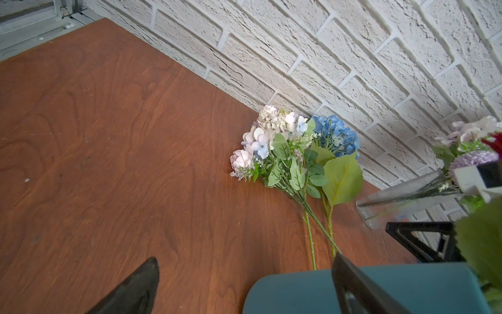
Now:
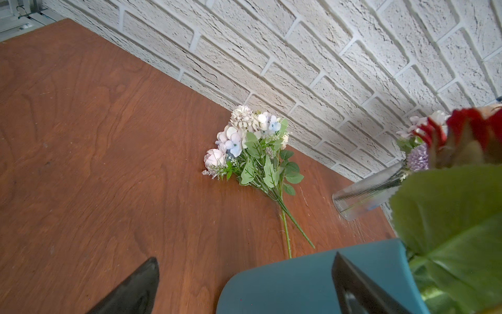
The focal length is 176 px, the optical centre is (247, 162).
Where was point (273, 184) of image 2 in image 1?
[299, 187]
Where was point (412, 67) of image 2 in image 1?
[456, 66]
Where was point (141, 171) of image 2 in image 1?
[170, 168]
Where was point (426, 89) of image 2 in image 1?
[471, 91]
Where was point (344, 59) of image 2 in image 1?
[379, 58]
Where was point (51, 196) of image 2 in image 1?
[91, 189]
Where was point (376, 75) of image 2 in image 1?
[413, 76]
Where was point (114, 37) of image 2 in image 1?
[146, 35]
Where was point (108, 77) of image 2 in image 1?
[140, 74]
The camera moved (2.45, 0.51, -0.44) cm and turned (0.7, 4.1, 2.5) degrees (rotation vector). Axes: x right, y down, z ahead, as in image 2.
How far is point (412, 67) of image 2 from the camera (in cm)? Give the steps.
Same point in image 1: (456, 66)
Lens distortion: small, but non-square pixels can throw off triangulation
Depth ~ 44.4 cm
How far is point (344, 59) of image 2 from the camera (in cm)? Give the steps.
Same point in image 1: (379, 58)
Lens distortion: small, but non-square pixels can throw off triangulation
Depth ~ 43.6 cm
